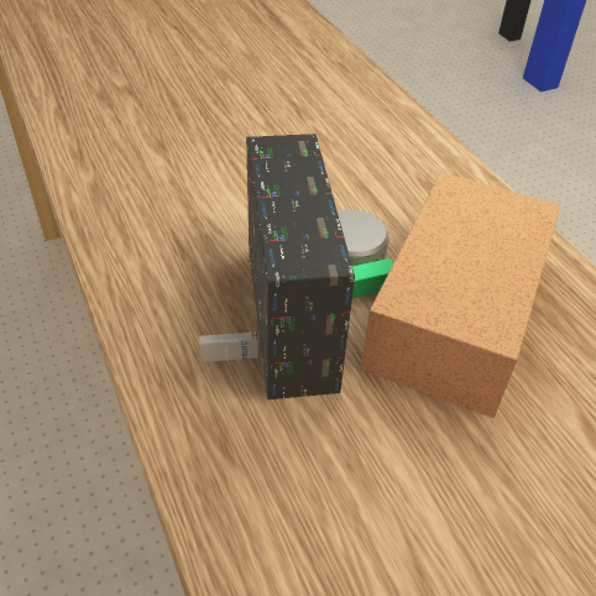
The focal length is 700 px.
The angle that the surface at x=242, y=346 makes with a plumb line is 2°.
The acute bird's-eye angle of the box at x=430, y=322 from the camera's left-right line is 66°.
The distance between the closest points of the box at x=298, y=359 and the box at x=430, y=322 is 26 millimetres.
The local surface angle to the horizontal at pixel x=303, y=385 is 90°.
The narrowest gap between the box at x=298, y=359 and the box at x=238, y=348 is 4 millimetres.
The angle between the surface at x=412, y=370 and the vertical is 0°.
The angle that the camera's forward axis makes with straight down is 44°.
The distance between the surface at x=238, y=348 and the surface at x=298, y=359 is 87 millimetres.
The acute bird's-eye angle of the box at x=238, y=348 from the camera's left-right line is 7°.
